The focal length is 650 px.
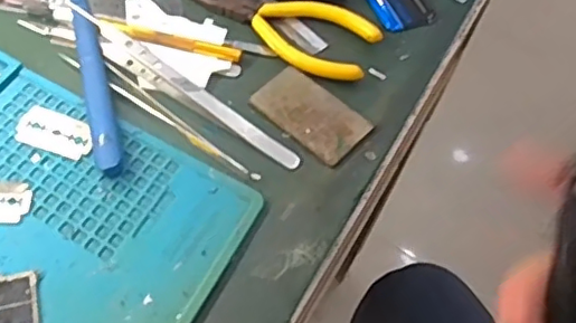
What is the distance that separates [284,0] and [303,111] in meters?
0.087

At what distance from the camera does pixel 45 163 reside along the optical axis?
0.322 meters

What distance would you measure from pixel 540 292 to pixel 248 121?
156 mm

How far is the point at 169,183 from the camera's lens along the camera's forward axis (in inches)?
12.84

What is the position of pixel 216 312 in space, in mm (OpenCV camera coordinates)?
(-33, 67, 298)

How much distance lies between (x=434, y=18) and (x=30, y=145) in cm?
25.4

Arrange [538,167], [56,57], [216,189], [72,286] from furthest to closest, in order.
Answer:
[538,167]
[56,57]
[216,189]
[72,286]

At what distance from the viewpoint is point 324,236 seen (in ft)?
1.063

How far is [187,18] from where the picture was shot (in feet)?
1.269

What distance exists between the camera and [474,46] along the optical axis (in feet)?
4.884

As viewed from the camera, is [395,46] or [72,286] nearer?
[72,286]

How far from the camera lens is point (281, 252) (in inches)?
12.40

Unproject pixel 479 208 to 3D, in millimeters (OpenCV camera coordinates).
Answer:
(391, 93, 1441)

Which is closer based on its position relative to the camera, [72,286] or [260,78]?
[72,286]

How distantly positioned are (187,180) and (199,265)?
1.80 inches

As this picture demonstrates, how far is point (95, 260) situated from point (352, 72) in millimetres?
174

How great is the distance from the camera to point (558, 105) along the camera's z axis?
1504 mm

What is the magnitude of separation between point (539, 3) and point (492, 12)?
13.9 cm

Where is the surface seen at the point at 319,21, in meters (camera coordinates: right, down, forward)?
(0.018, -0.085, 0.395)

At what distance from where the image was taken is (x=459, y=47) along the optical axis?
1.322 ft

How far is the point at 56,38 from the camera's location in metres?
0.368

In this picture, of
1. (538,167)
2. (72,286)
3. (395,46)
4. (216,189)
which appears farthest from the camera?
(538,167)
